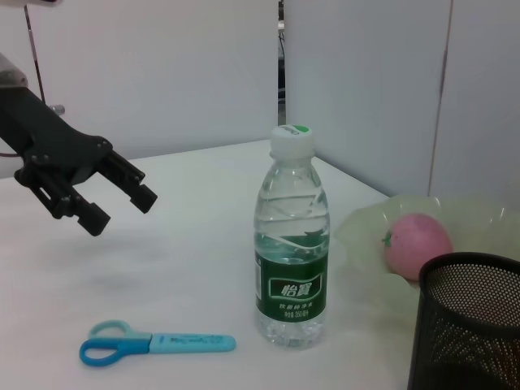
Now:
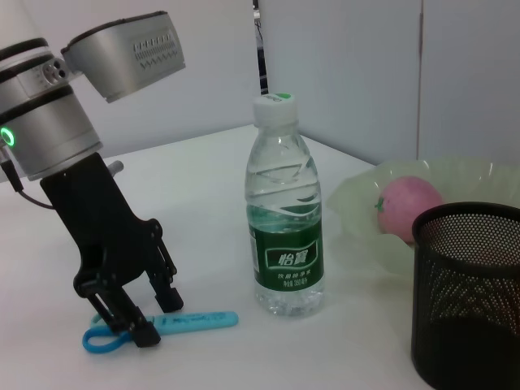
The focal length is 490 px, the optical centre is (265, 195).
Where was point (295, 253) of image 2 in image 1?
[299, 284]
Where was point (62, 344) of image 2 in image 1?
[59, 353]
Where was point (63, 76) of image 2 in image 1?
moved
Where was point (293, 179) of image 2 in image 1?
[304, 210]
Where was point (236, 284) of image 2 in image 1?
[237, 307]
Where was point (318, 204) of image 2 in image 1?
[327, 237]
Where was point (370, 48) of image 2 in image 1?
[390, 79]
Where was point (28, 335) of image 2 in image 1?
[25, 339]
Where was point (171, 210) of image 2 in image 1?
[178, 222]
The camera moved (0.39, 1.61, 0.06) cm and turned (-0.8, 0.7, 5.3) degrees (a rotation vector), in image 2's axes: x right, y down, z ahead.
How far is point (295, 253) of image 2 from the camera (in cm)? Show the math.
In image 1: (299, 284)
Lens distortion: small
With the camera's turn undone = (299, 284) rotated by (0.8, -0.7, -5.3) degrees = (301, 274)
Parallax in y = 274 − 253 = 21 px
Pixels from centre = 274 − 195 = 79 px
Depth = (focal length × move down − pixels from centre × move ahead) / parallax = (490 × 1.61 − 79 × 0.06) / 21 = (788.9 − 4.74) / 21 = 784.16 / 21 = 37.3 cm
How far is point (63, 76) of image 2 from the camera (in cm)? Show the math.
In image 1: it moved, so can't triangulate
Depth ≈ 32.2 cm
